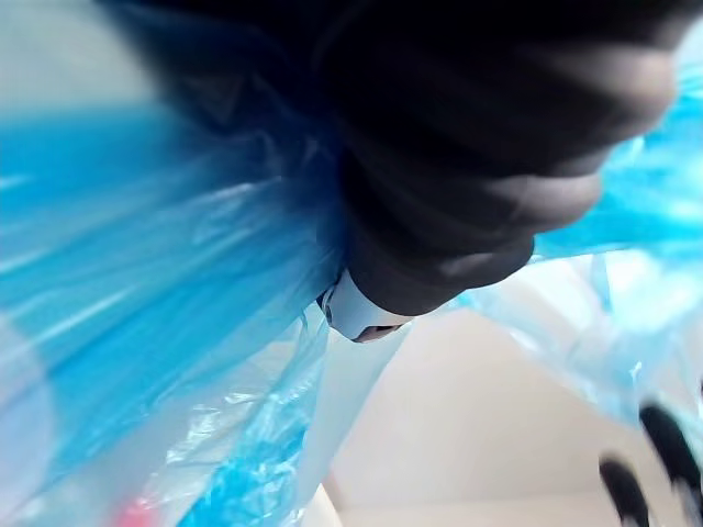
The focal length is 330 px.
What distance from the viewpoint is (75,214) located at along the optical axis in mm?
63

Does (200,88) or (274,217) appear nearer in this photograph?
(200,88)

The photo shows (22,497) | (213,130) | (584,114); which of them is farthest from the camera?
(22,497)

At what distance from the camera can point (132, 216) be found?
0.228 feet

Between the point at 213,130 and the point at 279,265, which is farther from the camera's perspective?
the point at 279,265

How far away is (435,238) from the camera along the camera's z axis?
7.6 centimetres

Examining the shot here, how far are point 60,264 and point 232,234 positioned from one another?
0.113ft

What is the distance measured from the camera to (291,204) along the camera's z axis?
3.64 inches

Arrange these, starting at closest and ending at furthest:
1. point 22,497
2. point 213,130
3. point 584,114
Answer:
point 584,114
point 213,130
point 22,497

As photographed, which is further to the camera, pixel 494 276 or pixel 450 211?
pixel 494 276

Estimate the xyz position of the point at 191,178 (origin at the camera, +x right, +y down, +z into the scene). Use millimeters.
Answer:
(-37, -21, 74)

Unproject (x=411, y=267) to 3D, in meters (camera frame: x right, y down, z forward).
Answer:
(0.014, -0.002, 0.089)

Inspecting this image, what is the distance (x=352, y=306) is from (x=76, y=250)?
75 millimetres

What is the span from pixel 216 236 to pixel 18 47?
46 mm

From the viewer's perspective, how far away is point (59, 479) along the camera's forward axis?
4.45 inches

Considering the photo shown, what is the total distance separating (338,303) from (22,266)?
0.081 metres

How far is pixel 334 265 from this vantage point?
0.114 m

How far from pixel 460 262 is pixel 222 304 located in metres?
0.071

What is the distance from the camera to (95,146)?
59 mm

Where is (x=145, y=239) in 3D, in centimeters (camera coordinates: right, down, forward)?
(-4.8, -0.8, 7.4)

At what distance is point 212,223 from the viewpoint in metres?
0.082

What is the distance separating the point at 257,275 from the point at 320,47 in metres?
0.065

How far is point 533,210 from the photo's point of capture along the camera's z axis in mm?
63
